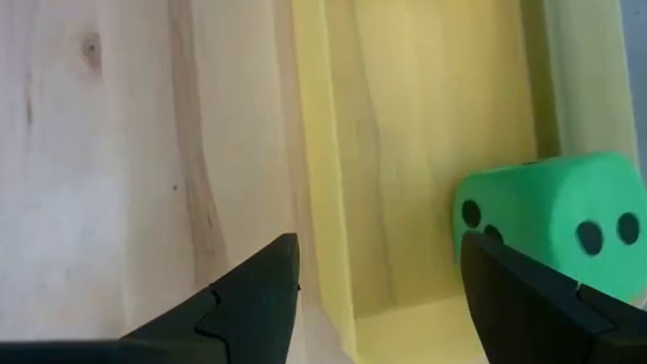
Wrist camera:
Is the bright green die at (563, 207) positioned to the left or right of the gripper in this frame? right
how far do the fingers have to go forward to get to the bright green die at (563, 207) approx. 8.6 cm
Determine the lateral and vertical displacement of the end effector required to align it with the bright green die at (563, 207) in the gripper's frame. 9.0 cm to the right, 2.3 cm down
